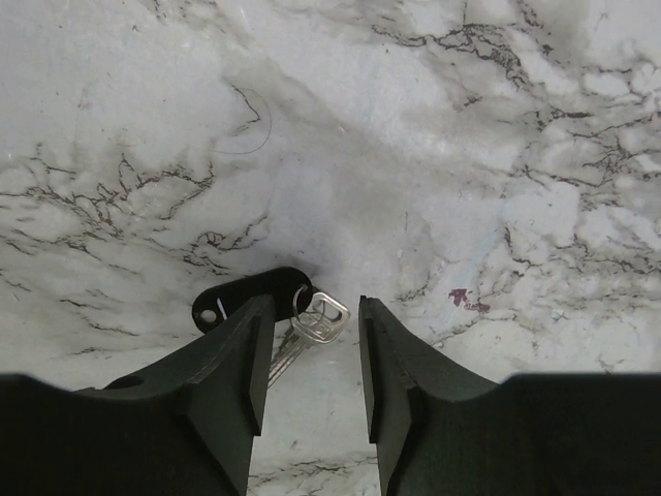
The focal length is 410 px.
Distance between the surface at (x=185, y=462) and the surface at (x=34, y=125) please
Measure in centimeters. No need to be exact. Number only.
12
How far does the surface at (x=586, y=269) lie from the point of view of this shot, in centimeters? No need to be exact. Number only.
20
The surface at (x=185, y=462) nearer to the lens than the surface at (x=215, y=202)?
Yes.
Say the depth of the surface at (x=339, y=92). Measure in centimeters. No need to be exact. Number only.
14
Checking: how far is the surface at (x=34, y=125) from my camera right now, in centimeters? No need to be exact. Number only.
13
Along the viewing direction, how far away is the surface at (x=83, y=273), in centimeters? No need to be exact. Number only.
15
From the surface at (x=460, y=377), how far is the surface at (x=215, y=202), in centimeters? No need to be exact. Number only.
11
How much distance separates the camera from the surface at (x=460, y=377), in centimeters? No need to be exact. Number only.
7
